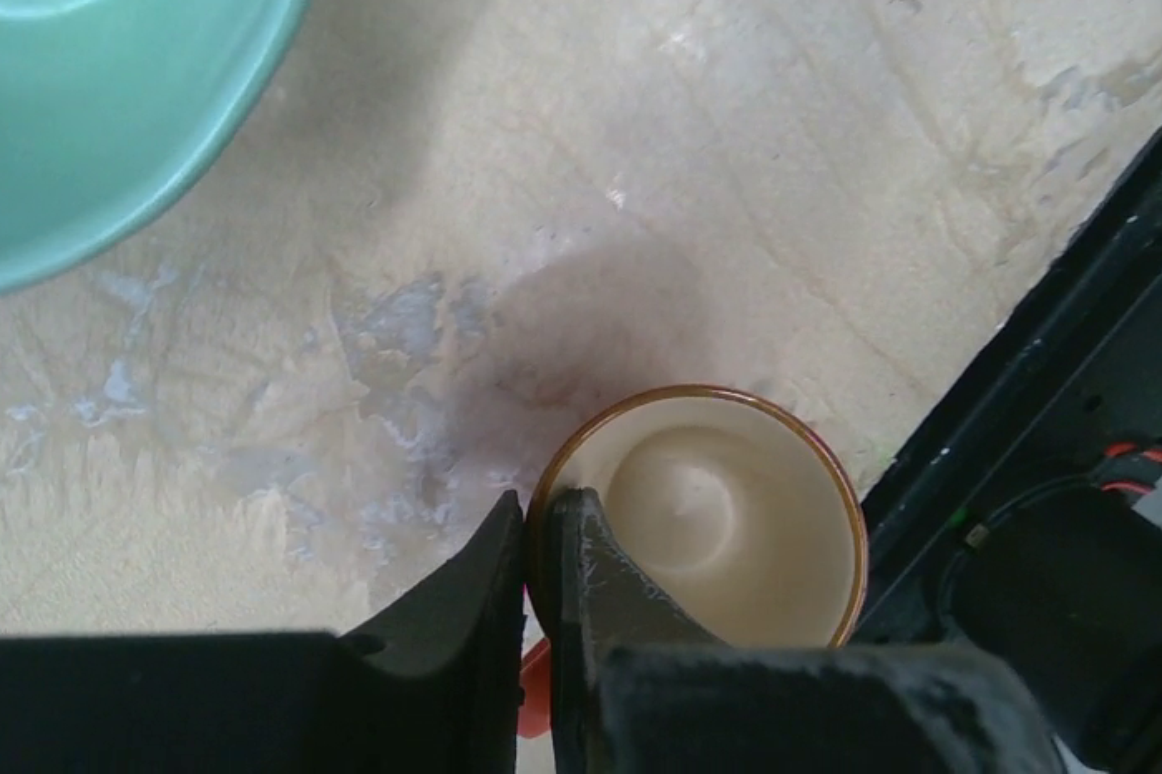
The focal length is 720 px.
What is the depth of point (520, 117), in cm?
14.1
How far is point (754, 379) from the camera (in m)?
0.188
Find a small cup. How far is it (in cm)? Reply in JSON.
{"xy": [732, 515], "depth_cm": 16.2}
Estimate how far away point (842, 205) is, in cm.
17.0
